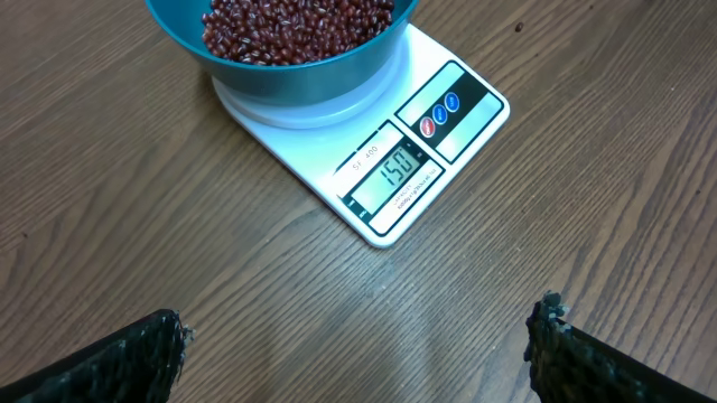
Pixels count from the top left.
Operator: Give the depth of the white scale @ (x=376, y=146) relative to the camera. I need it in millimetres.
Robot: 257 mm.
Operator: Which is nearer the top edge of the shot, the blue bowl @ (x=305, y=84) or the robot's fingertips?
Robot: The blue bowl @ (x=305, y=84).
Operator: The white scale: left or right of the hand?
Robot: Right.
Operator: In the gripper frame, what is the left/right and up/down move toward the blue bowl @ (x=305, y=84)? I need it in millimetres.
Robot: Left by 30 mm, up by 42 mm.
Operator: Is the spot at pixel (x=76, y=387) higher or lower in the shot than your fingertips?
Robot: Lower.
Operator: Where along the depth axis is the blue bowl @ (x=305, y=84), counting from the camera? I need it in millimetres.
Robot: 202 mm.
